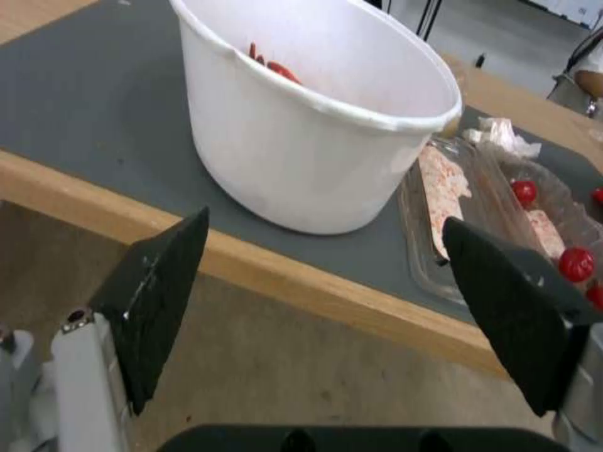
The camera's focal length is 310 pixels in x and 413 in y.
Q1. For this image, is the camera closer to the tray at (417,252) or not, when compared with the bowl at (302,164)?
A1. No

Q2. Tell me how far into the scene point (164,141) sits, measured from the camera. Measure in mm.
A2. 249mm

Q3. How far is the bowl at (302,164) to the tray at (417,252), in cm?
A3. 12.2cm

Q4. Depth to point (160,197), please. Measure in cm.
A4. 21.5cm

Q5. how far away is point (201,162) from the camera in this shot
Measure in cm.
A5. 24.7cm

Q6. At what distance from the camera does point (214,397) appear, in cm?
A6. 86.5cm

